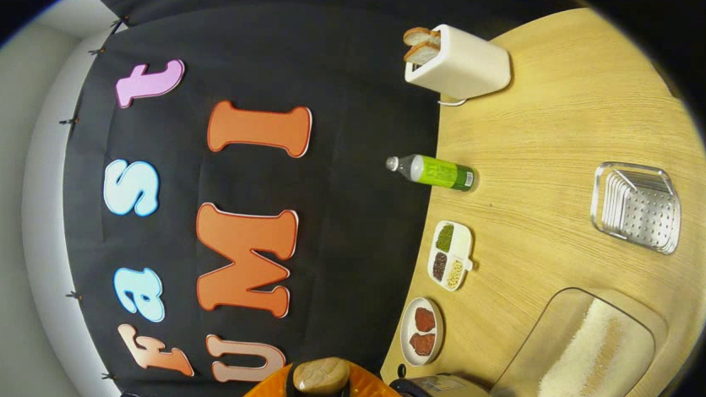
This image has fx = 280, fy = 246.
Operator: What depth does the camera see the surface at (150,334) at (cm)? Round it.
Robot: Approximately 68 centimetres.
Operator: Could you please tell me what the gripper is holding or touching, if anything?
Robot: It's hard to be certain, but a rounded tan object is visible against the dark and orange parts at the photo's edge.
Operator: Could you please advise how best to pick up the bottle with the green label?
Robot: Grip its body gently, keeping it upright.
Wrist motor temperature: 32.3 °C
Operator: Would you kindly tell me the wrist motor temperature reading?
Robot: 32.3 °C
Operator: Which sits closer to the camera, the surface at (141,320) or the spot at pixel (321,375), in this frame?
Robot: the spot at pixel (321,375)
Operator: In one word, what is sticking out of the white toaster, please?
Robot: Bread
